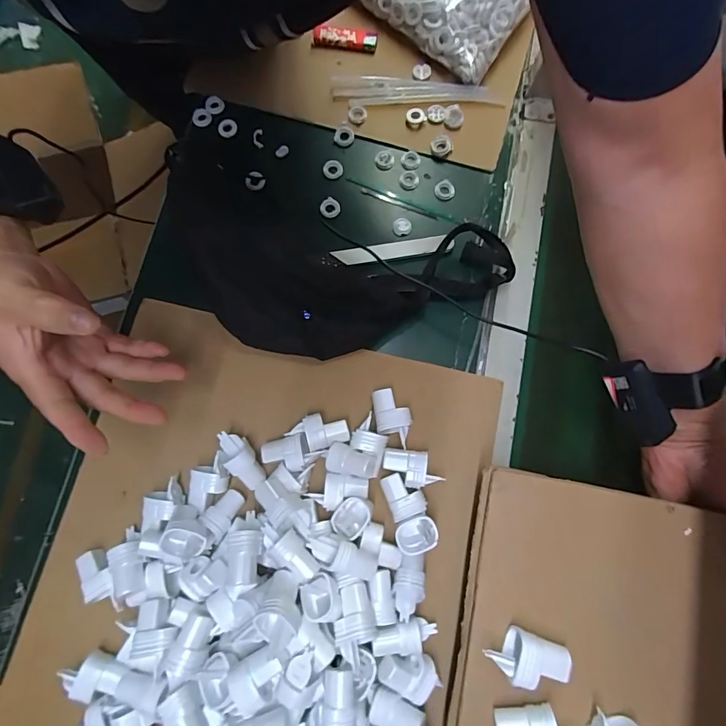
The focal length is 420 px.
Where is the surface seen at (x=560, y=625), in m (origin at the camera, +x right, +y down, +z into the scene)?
(0.160, 0.213, 0.338)

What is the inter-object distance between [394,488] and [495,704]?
7.22 inches

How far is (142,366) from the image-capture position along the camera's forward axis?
348 millimetres

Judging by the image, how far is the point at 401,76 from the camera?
53.3 cm

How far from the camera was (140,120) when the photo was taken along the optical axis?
131.0 centimetres

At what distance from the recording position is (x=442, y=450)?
17.19 inches

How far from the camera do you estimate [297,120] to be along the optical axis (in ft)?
1.711

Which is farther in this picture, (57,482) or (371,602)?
(57,482)

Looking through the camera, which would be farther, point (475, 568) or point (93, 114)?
point (93, 114)

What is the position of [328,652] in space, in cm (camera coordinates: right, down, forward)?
(-2.9, 24.5, 35.2)

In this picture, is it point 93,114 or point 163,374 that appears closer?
point 163,374

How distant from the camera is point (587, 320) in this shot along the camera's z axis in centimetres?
45.2

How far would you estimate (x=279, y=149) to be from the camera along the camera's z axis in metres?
0.512

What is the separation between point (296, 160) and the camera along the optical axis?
513 millimetres

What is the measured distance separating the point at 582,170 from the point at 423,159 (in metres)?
0.235

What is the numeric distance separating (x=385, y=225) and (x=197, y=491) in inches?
13.99

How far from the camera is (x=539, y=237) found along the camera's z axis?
49.1cm

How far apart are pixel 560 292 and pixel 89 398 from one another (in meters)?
0.475

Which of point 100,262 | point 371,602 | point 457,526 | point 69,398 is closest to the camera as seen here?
point 69,398

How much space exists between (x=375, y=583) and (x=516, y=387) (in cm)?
24.6

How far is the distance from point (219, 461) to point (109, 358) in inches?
5.44

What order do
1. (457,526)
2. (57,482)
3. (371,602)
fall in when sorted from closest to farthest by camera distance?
(371,602) < (457,526) < (57,482)

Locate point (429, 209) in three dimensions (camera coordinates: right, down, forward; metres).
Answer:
(0.080, -0.184, 0.498)
